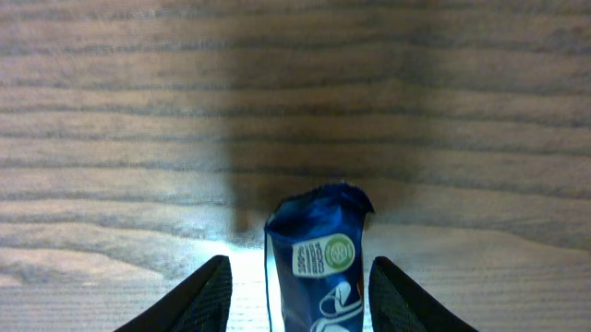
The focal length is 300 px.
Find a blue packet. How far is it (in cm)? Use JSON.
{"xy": [315, 222], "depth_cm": 8.4}
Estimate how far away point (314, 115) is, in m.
0.10
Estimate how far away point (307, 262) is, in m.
0.08
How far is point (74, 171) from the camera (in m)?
0.11
